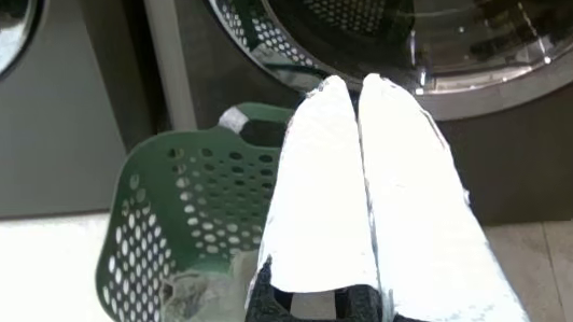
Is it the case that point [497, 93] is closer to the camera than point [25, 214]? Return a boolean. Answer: true
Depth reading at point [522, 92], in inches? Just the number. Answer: 35.2
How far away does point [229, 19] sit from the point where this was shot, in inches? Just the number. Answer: 32.0
